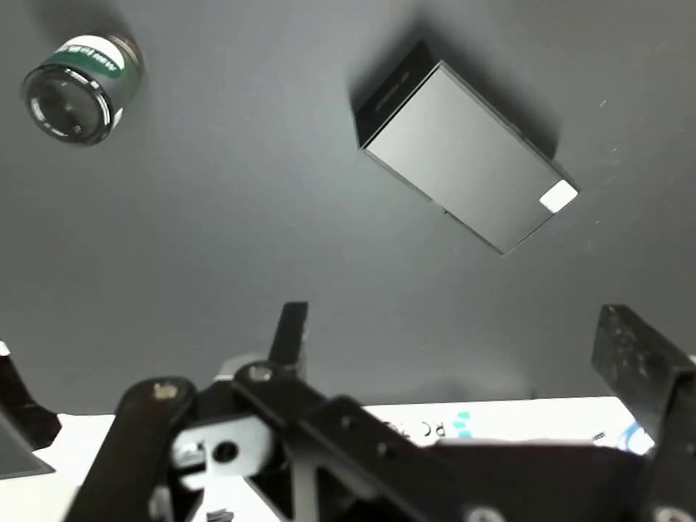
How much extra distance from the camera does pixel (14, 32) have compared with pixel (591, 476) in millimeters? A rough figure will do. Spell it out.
three hundred eighty-three millimetres

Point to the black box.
(470, 160)

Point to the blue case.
not in this picture

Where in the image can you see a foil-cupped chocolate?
no foil-cupped chocolate in this image

